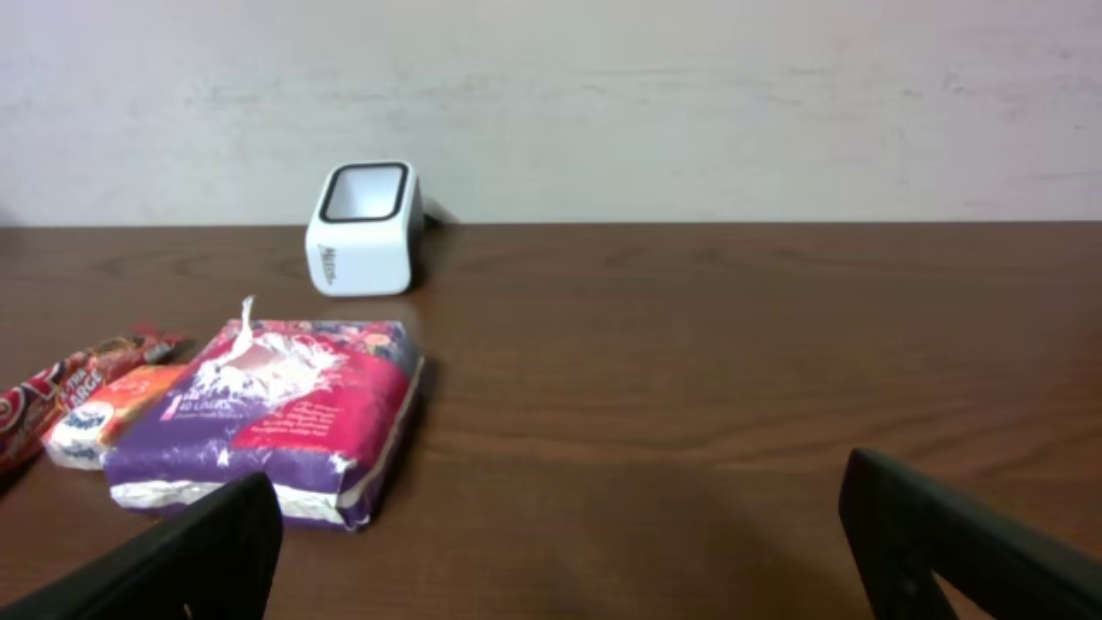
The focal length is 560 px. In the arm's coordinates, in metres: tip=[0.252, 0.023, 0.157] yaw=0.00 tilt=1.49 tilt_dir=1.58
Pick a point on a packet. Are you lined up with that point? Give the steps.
Packet: pixel (81, 436)
Spot straight below the gripper: below the image
Error right in the image ≈ -0.271 m
Error up in the image ≈ 0.169 m
Image right, in the arm's axes = (cos(yaw), sin(yaw)) = (cos(0.00), sin(0.00)) = (1.000, 0.000)
Image up, in the arm's axes = (-sin(yaw), cos(yaw)) = (0.000, 1.000)
Move = error right · image right + error up · image up = -0.271 · (1.000, 0.000) + 0.169 · (0.000, 1.000) = (-0.271, 0.169) m
Target = tip + move = (0.252, 0.023) + (-0.271, 0.169) = (-0.019, 0.192) m
Distance to move = √((-0.271)² + 0.169²) = 0.319 m
Lined up (within 0.02 m)? 0.319 ≥ 0.02, so no
